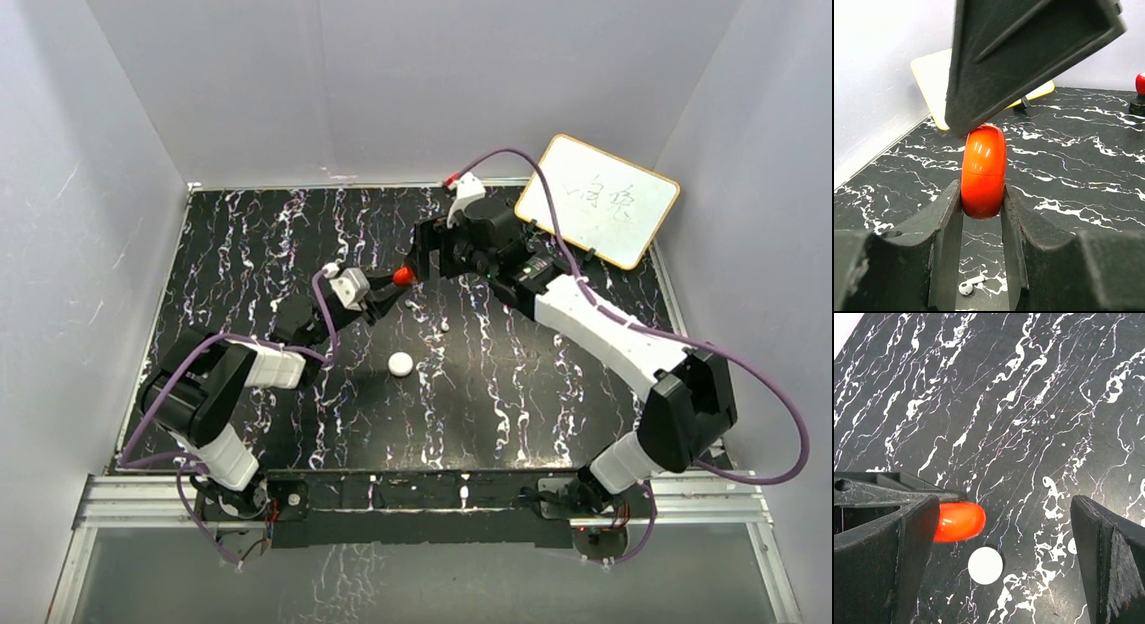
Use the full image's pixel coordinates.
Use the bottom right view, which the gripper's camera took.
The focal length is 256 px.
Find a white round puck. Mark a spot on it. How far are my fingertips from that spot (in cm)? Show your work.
Where the fingertips would meet: at (1004, 499), depth ~ 14.9 cm
White round puck: at (985, 564), depth ~ 35.5 cm
Ahead = object depth - fingertip depth = 35.5 - 14.9 = 20.6 cm
Right of the fingertips ~ -3.7 cm
Down from the fingertips ~ 11.4 cm
Distance = sqrt(ahead**2 + right**2 + down**2) = sqrt(20.6**2 + (-3.7)**2 + 11.4**2) = 23.8 cm
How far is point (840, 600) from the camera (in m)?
0.064
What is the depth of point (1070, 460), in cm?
37.1
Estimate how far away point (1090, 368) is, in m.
0.393
